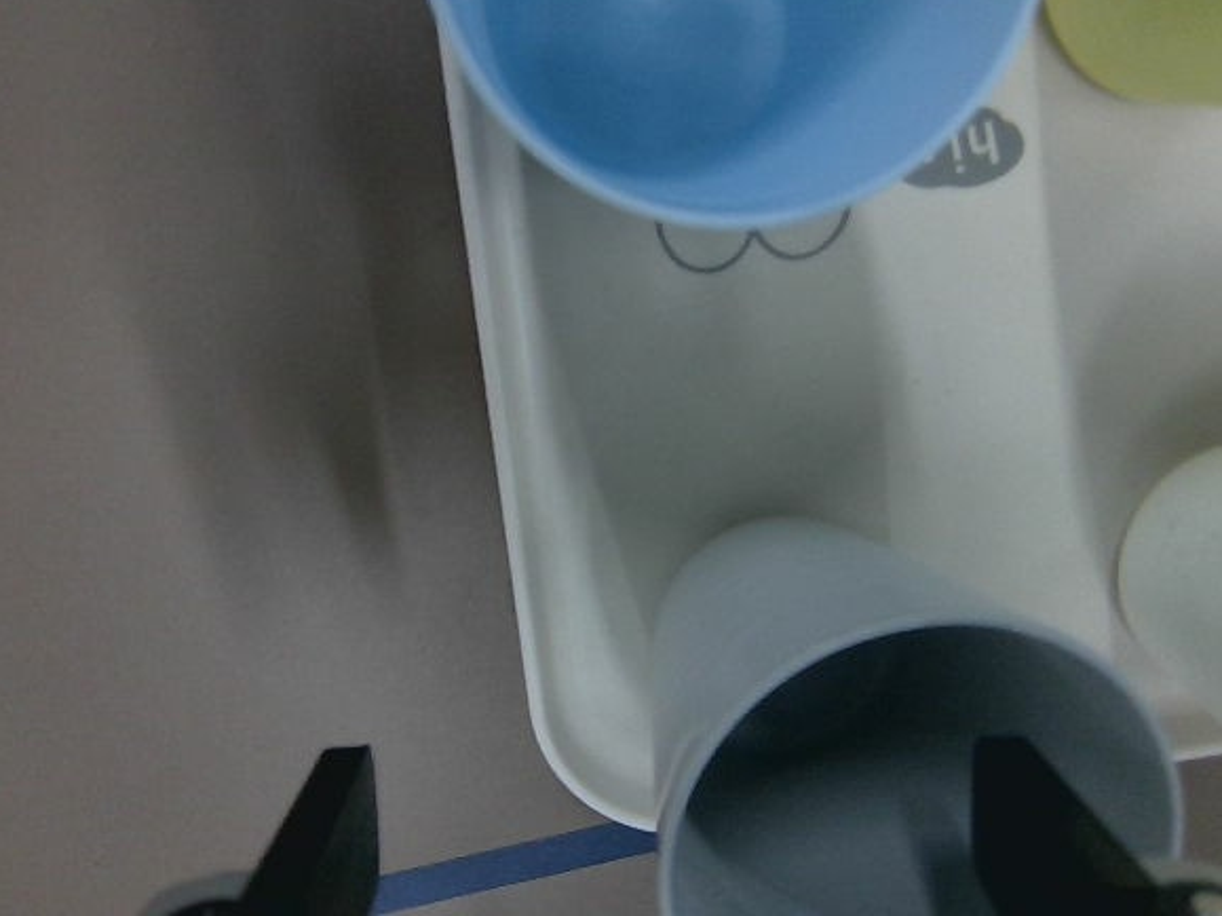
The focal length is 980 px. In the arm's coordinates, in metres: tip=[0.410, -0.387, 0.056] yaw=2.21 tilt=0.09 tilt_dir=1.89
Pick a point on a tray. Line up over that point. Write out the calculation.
Tray: at (547, 539)
Spot straight below the gripper: (668, 764)
Gap right in the picture ≈ -0.017 m
Gap up in the picture ≈ 0.023 m
Picture right, in the arm's axes = (cos(yaw), sin(yaw)) = (cos(2.21), sin(2.21)) = (-0.597, 0.803)
Picture up, in the arm's axes = (-sin(yaw), cos(yaw)) = (-0.803, -0.597)
Move = gap right × picture right + gap up × picture up = -0.017 × (-0.597, 0.803) + 0.023 × (-0.803, -0.597) = (-0.008, -0.027) m
New position = tip + move = (0.410, -0.387) + (-0.008, -0.027) = (0.402, -0.414) m
Distance to move = √((-0.008)² + (-0.027)²) = 0.028 m
Lined up already (within 0.02 m)? 0.028 ≥ 0.02, so no
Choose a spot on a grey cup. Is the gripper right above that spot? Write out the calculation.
Grey cup: at (862, 750)
Spot straight below the gripper: (668, 764)
Gap right in the picture ≈ 0.048 m
Gap up in the picture ≈ -0.022 m
Picture right, in the arm's axes = (cos(yaw), sin(yaw)) = (cos(2.21), sin(2.21)) = (-0.597, 0.803)
Picture up, in the arm's axes = (-sin(yaw), cos(yaw)) = (-0.803, -0.597)
Move = gap right × picture right + gap up × picture up = 0.048 × (-0.597, 0.803) + (-0.022) × (-0.803, -0.597) = (-0.011, 0.052) m
New position = tip + move = (0.410, -0.387) + (-0.011, 0.052) = (0.399, -0.335) m
Distance to move = √((-0.011)² + 0.052²) = 0.053 m
Lined up (within 0.02 m)? 0.053 ≥ 0.02, so no
